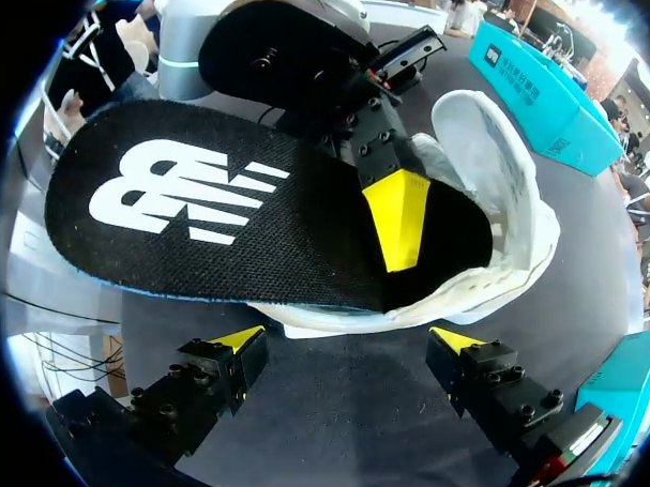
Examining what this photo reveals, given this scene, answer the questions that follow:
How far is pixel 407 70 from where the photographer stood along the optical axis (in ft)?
0.269

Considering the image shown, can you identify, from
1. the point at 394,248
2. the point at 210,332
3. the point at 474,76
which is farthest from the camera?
the point at 474,76

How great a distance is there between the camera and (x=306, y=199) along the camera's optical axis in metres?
0.079

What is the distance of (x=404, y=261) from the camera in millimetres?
84

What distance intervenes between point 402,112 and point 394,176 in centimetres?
25.7

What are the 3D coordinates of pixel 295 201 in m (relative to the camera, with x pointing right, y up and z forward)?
(-0.010, 0.014, 0.076)

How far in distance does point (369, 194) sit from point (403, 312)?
2.22 inches

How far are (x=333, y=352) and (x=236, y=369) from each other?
0.384 feet

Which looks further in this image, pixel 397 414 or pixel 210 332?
pixel 210 332

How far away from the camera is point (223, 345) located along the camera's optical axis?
8.3 cm

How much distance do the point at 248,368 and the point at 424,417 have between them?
17.3cm

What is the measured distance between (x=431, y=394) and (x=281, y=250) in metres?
0.195

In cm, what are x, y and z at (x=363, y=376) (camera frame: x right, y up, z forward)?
(3.1, -11.4, 16.8)

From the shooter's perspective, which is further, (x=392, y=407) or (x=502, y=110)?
(x=502, y=110)

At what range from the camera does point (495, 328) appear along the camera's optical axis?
0.552 feet

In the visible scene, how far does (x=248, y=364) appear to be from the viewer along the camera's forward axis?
9.1 centimetres

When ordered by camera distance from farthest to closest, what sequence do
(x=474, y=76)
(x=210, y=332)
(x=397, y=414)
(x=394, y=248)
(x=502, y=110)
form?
(x=474, y=76)
(x=502, y=110)
(x=210, y=332)
(x=397, y=414)
(x=394, y=248)

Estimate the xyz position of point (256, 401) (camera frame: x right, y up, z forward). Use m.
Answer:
(-0.068, -0.145, 0.164)

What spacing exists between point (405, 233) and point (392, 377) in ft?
0.492

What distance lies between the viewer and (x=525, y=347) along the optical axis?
0.508 ft

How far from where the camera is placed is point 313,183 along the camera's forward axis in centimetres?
8.3

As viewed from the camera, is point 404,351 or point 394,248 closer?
point 394,248

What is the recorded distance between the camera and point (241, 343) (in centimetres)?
9.2
